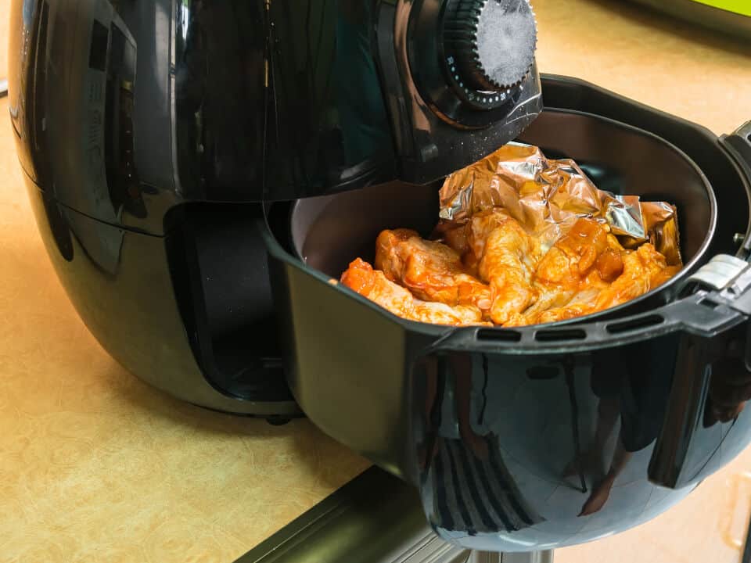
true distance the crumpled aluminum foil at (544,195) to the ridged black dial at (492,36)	18 centimetres.
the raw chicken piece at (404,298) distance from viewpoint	78 centimetres.
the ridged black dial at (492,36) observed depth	70 centimetres.
